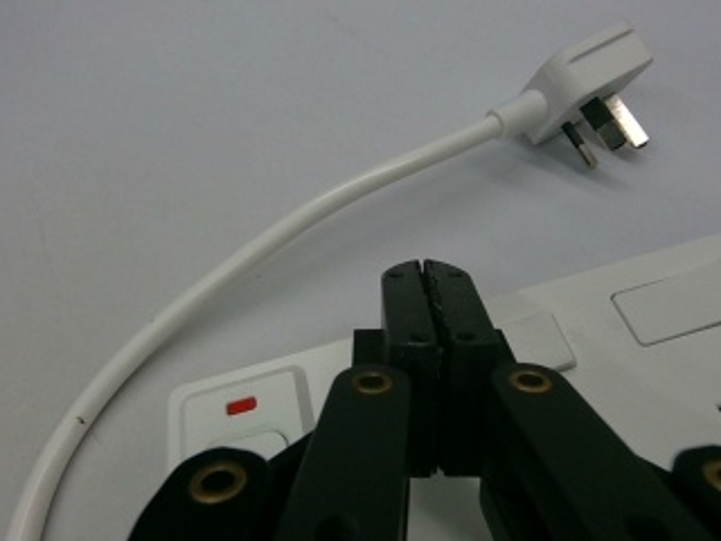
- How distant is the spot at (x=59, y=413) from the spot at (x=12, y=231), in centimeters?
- 8.5cm or so.
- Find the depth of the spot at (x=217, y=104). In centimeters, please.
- I'd estimate 21.5cm.
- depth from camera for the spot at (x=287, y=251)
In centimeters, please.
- Approximately 16.3cm.
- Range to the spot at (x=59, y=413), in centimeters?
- Estimated at 14.3cm.
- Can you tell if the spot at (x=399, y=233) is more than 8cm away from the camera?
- Yes.
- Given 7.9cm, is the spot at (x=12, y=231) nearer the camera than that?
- No.
